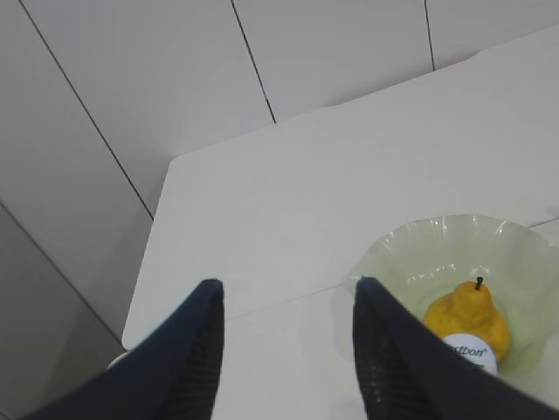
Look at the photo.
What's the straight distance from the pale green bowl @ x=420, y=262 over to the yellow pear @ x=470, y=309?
13.8 cm.
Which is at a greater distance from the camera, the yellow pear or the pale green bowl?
The pale green bowl.
